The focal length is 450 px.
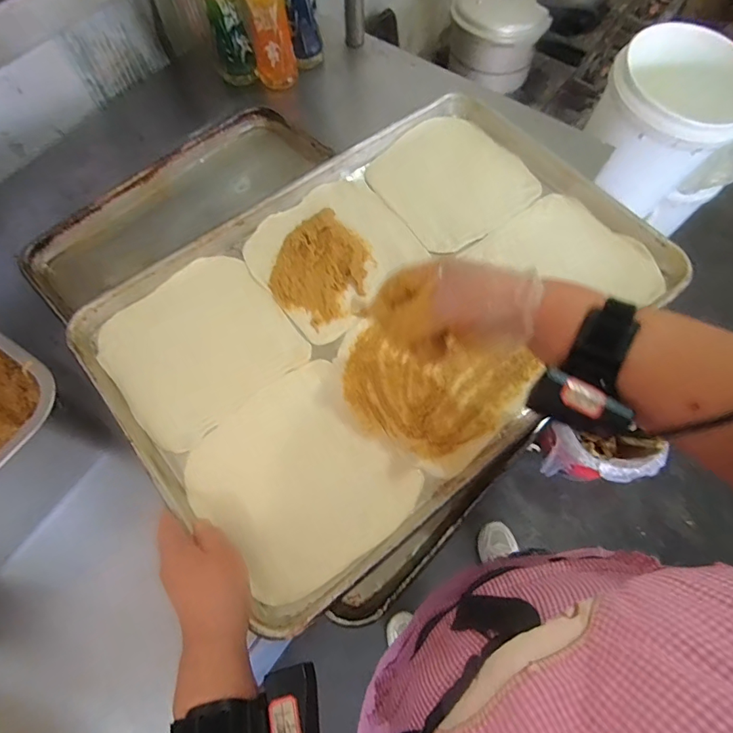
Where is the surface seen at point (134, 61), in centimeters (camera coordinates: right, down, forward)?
(-44.0, -57.6, 87.4)

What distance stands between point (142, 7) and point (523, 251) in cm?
82.0

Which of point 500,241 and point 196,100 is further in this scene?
point 196,100

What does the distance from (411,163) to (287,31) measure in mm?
407

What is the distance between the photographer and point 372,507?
1.399 ft

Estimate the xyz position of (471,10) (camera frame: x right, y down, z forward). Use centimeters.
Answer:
(29.7, -100.4, 129.9)

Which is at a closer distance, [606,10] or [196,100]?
[196,100]

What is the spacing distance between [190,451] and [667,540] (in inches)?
55.60

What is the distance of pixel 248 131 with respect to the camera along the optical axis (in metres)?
0.678

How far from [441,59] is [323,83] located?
2.951ft

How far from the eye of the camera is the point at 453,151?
616 millimetres

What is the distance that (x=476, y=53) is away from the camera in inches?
50.97

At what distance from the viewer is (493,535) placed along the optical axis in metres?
1.180

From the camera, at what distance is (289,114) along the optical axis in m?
0.890

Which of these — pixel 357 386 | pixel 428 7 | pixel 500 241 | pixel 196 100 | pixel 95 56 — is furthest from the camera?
pixel 428 7

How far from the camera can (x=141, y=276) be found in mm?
515

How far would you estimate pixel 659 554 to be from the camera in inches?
50.51

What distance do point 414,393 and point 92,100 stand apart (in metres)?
0.856

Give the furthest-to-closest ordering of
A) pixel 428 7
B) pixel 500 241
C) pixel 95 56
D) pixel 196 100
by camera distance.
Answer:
1. pixel 428 7
2. pixel 196 100
3. pixel 95 56
4. pixel 500 241

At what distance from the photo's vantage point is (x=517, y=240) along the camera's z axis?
0.560 metres

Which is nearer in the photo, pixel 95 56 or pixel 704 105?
pixel 95 56

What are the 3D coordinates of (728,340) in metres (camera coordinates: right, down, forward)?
(0.249, -0.018, 0.307)

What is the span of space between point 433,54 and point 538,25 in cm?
41.8
